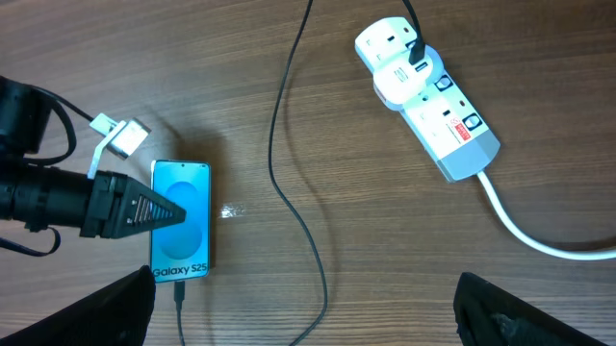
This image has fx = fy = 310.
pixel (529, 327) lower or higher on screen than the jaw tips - lower
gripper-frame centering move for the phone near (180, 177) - 0.153 m to the left and 0.092 m down
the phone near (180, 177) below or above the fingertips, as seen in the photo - above
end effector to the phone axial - 0.270 m
